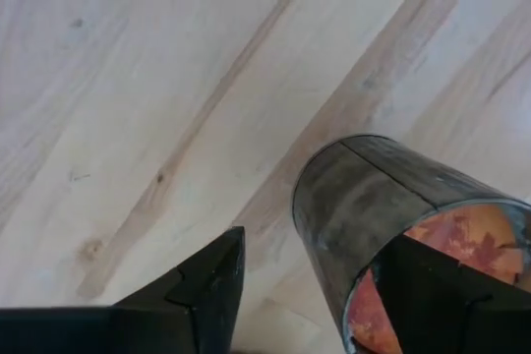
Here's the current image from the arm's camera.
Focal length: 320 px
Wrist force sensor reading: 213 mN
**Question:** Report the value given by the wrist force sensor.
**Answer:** The wrist force sensor reads 213 mN.

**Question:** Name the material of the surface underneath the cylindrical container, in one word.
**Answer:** Wood

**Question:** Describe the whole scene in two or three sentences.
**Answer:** A grey, metallic-looking cylindrical container is on a pale wooden surface with visible grain and knots. Its near end shows a red and orange patterned area inside the rim. Two black gripper fingers reach in from the bottom of the view, one of them overlapping the container's rim.

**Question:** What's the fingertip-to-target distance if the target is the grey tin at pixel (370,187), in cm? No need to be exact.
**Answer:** 3cm

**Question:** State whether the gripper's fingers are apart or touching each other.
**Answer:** The gripper's fingers are apart.

